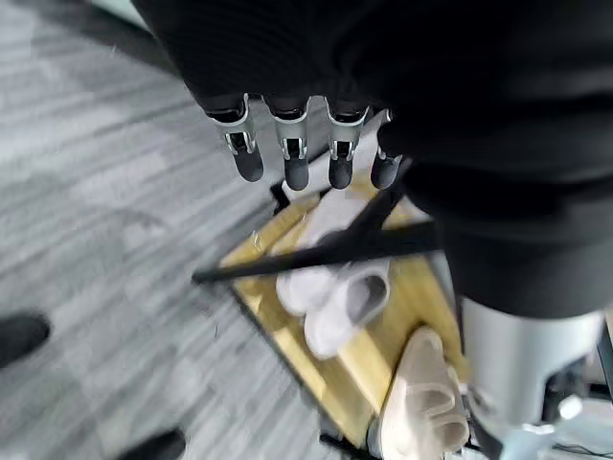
Q1. How far off is point [487, 294] from whoever took this picture, in m? No need to be exact. Format: JSON
A1. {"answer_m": 0.06}

Q2. what is distance of point [507, 423] to the camera
(in m) No need to be exact. Format: JSON
A2. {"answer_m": 0.08}

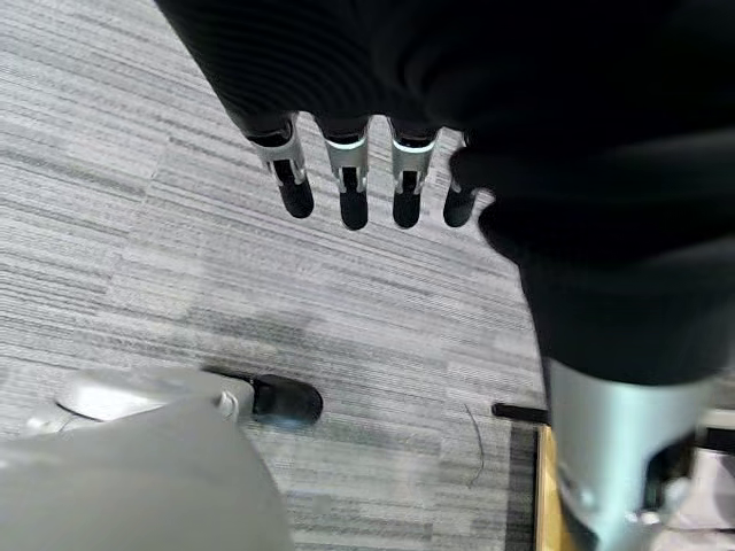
Q3. How far off is point [608, 457] from whoever took this picture, in m? No need to be exact. Format: JSON
A3. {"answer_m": 0.06}

Q4. what is distance of point [347, 194] to the camera
(in m) No need to be exact. Format: JSON
A4. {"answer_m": 0.17}

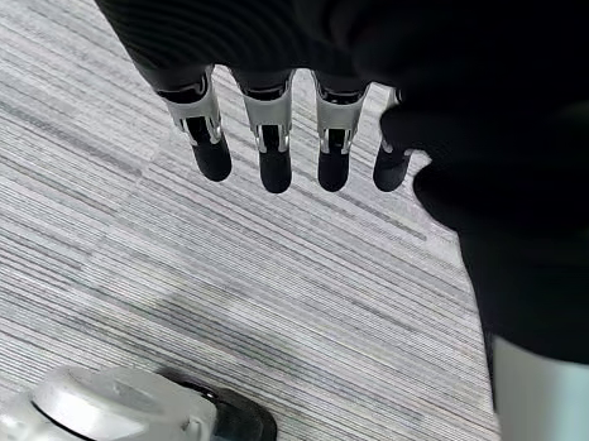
Q5. How far off is point [183, 423] from whoever took this picture, in m? No need to be exact. Format: JSON
A5. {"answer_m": 0.26}

Q6. what is distance of point [148, 133] to the camera
(in m) No need to be exact. Format: JSON
A6. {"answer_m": 0.57}

